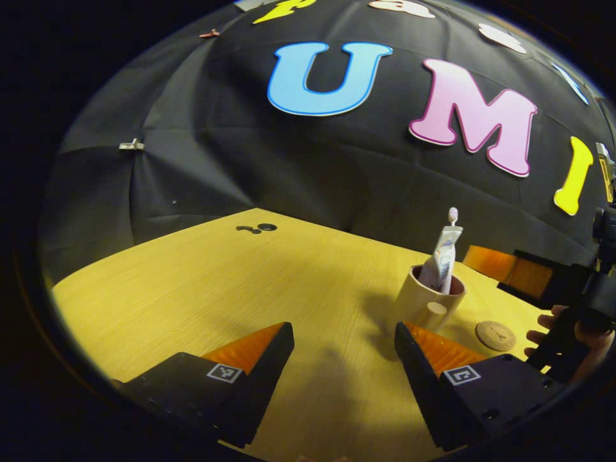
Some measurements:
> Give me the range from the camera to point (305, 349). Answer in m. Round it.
Roughly 0.19m from the viewpoint.
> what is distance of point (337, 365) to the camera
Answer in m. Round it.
0.17m from the camera.
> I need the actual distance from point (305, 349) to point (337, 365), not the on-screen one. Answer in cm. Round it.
They're about 4cm apart.
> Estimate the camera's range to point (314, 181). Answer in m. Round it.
The camera is 0.53m from point (314, 181).
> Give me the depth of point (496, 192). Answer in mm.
About 333mm from the camera.
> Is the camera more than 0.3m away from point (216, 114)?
Yes.
